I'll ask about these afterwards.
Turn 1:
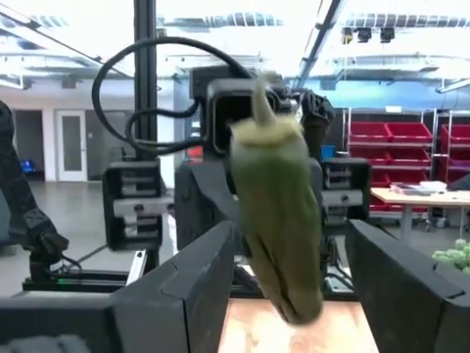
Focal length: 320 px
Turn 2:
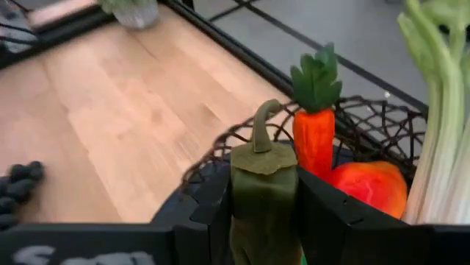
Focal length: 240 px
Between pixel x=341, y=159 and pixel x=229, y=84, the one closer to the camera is pixel x=341, y=159.
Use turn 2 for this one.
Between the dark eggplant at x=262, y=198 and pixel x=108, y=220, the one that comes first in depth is the dark eggplant at x=262, y=198.
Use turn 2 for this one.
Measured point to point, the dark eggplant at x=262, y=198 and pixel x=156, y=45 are 0.47 m apart.
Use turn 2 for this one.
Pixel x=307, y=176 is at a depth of 0.09 m.
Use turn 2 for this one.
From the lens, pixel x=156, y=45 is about 0.48 m away.
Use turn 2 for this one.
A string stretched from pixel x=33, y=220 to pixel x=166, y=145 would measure 0.19 m.
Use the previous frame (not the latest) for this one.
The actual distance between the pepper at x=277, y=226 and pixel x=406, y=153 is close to 4.27 m.
